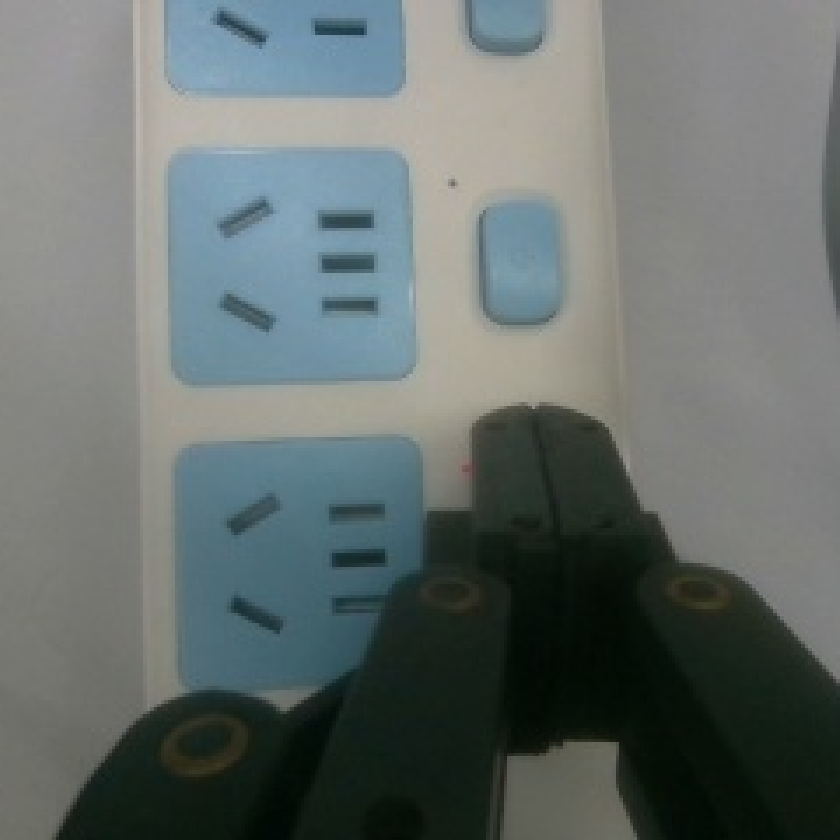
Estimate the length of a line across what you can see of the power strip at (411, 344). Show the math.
Physical span ~ 6.9 cm
Edges: (142, 351), (622, 340)
Apparent span = sqrt((622 - 142)**2 + (351 - 340)**2) = 480 px
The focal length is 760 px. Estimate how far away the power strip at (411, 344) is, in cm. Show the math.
Depth = focal length * physical span / apparent span = 760 * 6.9 / 480 = 10.9 cm
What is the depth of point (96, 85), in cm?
13.6
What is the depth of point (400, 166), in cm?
11.1
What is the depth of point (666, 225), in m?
0.148
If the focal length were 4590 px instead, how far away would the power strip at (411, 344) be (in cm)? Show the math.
Depth = focal length * physical span / apparent span = 4590 * 6.9 / 480 = 66.0 cm
